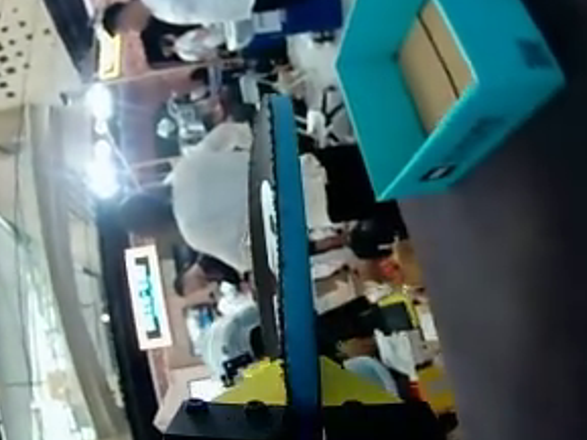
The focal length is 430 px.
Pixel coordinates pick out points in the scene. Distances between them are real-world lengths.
Query: Tell me the distance between the point at (35, 422) and the point at (181, 376). Reply in plain English.
Result: Somewhere around 286 cm.
Query: Assess if the point at (92, 230) is at a larger distance from the camera than the point at (569, 205). (yes/no)
Result: Yes
Query: Please report the distance between the lens and the point at (57, 236). Reply in plain English.
Result: The camera is 616 cm from the point at (57, 236).
Query: If I'm looking through this camera, how far away is the point at (35, 422)? Reply in plain English.
Result: It's about 495 cm away.
Query: From the camera's point of view, is the point at (433, 94) or the point at (153, 307) farther away? Reply in plain English.
Result: Looks like the point at (153, 307).
Query: What's the range from the camera to the point at (181, 376)? Reply in plain English.
Result: Its depth is about 717 cm.
Query: Estimate how far the point at (57, 236) lies from the point at (92, 230) in the physical scene. Reply in plain English.
Result: Around 97 cm, point to point.
